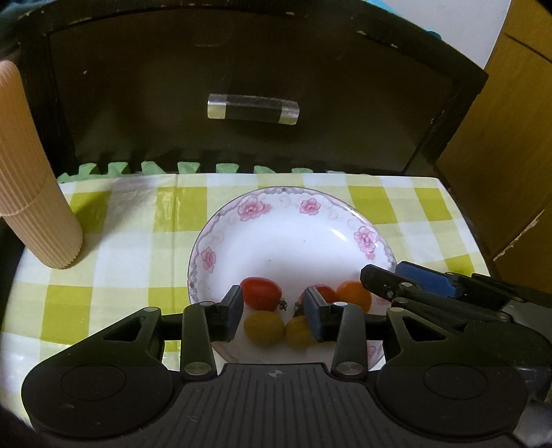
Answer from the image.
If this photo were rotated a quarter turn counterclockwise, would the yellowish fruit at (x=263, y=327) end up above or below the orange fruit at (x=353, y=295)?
below
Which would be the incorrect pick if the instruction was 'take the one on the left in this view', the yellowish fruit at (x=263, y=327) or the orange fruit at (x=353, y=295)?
the orange fruit
